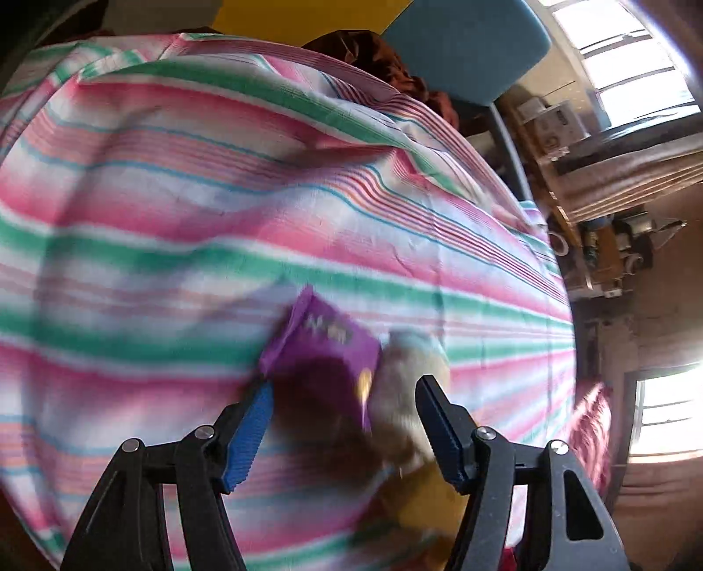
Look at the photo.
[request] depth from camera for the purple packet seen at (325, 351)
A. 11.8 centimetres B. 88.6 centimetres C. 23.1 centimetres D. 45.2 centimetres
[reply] A.
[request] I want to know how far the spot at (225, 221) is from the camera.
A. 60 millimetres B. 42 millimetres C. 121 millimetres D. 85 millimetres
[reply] C.
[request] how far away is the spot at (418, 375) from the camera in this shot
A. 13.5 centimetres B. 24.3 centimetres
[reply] A.
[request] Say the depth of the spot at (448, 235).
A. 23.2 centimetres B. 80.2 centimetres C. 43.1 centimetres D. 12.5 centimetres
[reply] A.
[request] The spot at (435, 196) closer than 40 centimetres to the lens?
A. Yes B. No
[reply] A.
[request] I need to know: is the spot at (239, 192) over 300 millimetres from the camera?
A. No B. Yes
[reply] A.
